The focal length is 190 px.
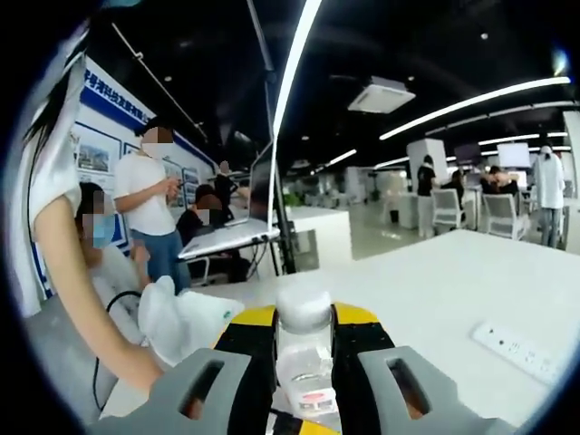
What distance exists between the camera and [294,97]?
2.978m

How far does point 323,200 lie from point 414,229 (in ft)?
7.908

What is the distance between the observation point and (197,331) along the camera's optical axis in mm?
93

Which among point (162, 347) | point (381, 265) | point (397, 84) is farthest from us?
point (397, 84)

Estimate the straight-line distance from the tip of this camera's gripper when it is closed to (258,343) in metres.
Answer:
0.066

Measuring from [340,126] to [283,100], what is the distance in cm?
226.1

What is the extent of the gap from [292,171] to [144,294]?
507.3cm

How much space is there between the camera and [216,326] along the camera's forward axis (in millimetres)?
101

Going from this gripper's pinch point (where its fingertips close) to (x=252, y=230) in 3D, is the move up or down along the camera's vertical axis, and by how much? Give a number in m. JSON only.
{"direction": "up", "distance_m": 0.029}

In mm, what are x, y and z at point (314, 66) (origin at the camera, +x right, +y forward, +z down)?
(199, 2112, -2247)

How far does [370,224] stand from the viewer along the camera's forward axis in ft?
15.203

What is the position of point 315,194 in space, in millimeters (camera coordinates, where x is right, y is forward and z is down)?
(384, 4988, -704)

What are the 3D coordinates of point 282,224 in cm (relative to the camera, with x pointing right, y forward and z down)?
(-6.1, 61.8, 1.0)

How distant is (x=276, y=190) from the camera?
620 millimetres

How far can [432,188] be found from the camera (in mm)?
2549

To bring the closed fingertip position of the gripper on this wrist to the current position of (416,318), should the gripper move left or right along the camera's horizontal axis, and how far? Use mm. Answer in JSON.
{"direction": "right", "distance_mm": 194}

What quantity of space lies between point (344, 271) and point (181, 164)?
12.458ft

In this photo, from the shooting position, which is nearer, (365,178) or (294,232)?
(294,232)

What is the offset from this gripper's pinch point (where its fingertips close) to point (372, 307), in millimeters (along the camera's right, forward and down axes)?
(130, 210, 118)

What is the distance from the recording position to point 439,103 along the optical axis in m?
2.597

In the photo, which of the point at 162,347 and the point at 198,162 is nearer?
the point at 162,347

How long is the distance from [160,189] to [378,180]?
4.855 meters

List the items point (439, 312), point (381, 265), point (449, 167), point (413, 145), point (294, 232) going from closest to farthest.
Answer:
point (439, 312), point (381, 265), point (294, 232), point (449, 167), point (413, 145)

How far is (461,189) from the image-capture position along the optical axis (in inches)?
83.48

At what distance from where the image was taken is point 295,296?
0.352 ft

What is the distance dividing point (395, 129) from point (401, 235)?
2.763m

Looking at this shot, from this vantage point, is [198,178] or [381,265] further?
[198,178]
